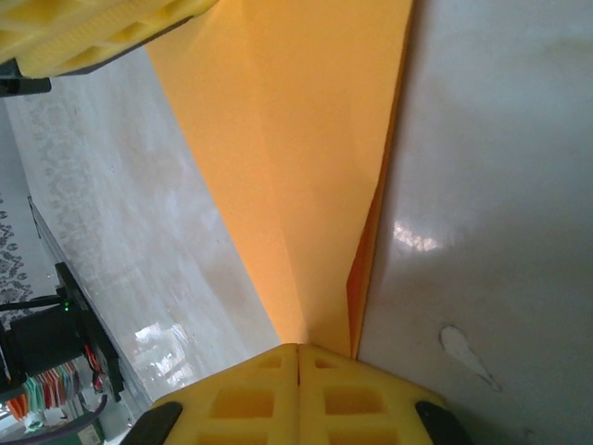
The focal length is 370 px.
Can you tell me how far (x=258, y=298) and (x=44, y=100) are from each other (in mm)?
271

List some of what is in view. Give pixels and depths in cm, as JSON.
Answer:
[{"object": "paper", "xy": [296, 167], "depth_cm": 7.6}]

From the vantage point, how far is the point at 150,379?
25.0 centimetres

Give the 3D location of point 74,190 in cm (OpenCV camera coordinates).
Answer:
(-17.0, -2.8, 27.7)

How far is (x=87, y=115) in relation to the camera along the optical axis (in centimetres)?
19.3

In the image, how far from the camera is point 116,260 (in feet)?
0.763

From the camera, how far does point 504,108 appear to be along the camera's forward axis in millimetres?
46

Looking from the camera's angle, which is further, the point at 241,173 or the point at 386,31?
the point at 241,173

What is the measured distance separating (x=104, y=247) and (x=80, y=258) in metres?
0.122

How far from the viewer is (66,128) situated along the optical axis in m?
0.240

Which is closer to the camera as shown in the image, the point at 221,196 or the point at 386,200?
the point at 386,200

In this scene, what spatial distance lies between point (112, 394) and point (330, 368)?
37.0cm

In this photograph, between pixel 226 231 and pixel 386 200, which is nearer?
pixel 386 200

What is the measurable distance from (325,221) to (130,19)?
53mm

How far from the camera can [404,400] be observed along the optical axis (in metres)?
0.065

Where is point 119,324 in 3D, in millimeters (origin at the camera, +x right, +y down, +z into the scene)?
(-139, 76, 284)

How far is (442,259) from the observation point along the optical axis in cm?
5.8

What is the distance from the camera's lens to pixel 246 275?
10.8 centimetres
